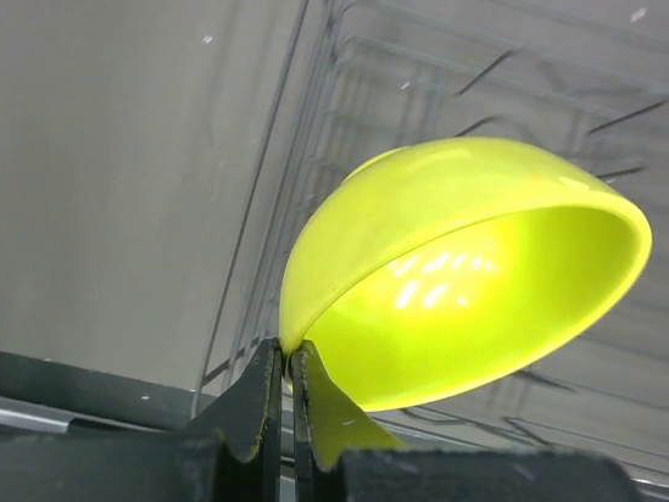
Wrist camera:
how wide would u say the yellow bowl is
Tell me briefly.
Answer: About 9.1 centimeters, judging by the image.
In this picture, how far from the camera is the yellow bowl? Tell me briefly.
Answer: About 18.6 centimeters from the camera.
